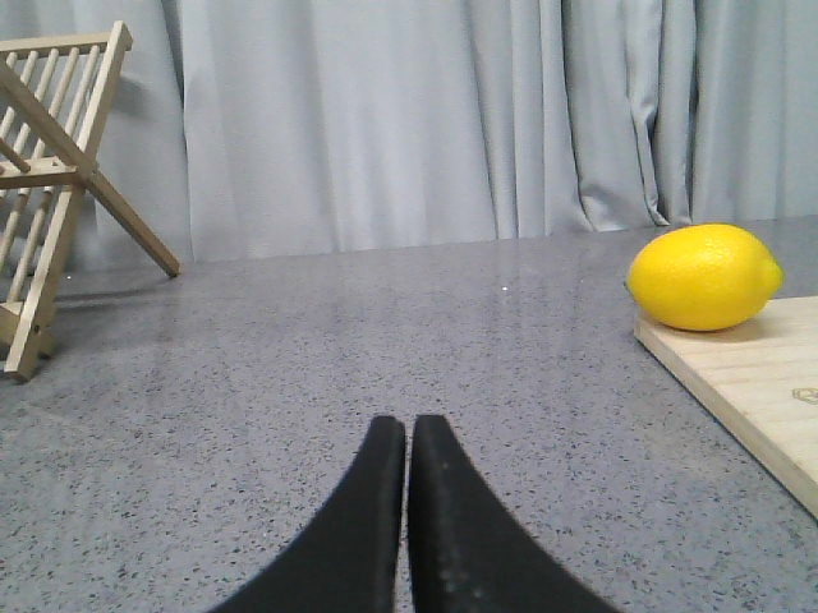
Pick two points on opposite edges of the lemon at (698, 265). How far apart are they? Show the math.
Physical span ≈ 6.6 cm
Edges: (680, 229), (729, 326)
Apparent span = √((729 - 680)² + (326 - 229)²) = 109 px
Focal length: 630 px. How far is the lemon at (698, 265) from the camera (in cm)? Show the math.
Depth = focal length · physical span / apparent span = 630 · 6.6 / 109 = 38.1 cm
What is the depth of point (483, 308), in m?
0.539
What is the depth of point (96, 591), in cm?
25.4
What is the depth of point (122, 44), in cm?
66.1
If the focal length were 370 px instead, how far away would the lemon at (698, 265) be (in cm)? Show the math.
Depth = focal length · physical span / apparent span = 370 · 6.6 / 109 = 22.4 cm
